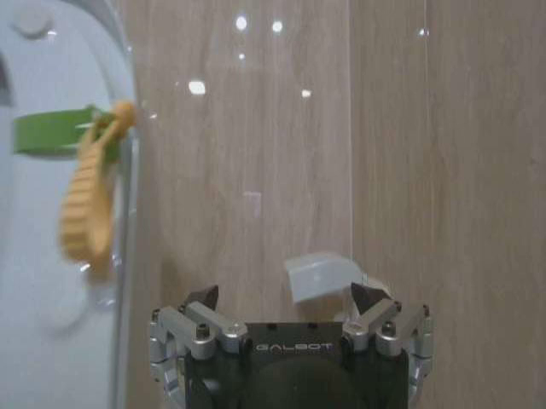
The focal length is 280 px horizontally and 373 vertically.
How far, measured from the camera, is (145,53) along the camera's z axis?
0.565 m

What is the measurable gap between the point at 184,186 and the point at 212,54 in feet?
0.709

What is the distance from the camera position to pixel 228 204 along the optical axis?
0.561m

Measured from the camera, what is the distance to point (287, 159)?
1.897 ft

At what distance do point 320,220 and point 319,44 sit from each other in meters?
0.291

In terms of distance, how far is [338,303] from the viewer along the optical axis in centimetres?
54.1

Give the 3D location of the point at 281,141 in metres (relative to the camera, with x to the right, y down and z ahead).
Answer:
(0.012, -0.107, 0.579)

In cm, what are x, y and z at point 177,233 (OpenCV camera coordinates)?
(-19.9, 3.6, 55.1)

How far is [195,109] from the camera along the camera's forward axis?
56.5 cm

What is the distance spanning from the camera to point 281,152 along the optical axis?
22.75 inches

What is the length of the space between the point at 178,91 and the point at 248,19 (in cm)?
19.2

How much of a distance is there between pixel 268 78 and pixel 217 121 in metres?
0.128

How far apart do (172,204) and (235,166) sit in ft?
0.458

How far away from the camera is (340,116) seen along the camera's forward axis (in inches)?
23.42

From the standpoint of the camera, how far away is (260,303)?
0.556 metres

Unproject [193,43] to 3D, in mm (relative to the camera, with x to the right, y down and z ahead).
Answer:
(-174, -263, 574)

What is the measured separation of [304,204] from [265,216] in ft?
0.272

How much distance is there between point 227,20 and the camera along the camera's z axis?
0.586m
